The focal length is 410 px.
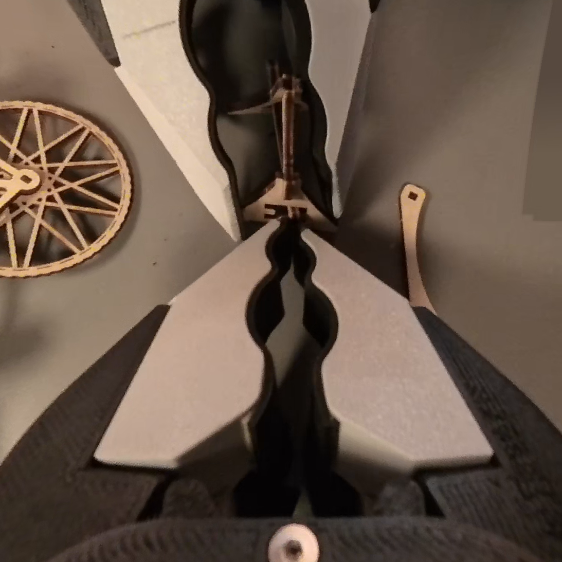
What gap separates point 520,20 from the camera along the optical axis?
0.185m

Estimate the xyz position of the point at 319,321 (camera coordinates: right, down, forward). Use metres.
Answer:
(0.010, 0.010, 0.107)

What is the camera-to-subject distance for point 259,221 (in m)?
0.153

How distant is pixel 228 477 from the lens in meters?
0.071

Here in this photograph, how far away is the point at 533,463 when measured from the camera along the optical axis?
6.3 centimetres

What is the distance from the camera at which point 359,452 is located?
0.069 metres

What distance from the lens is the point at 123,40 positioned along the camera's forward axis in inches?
4.45

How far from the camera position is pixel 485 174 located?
0.164 metres

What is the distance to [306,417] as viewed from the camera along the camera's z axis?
0.138 m

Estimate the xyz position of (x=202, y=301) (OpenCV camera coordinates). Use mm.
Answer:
(-18, 5, 98)

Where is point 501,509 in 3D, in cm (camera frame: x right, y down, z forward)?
(3.1, 3.2, 5.8)

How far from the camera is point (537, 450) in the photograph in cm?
6.5
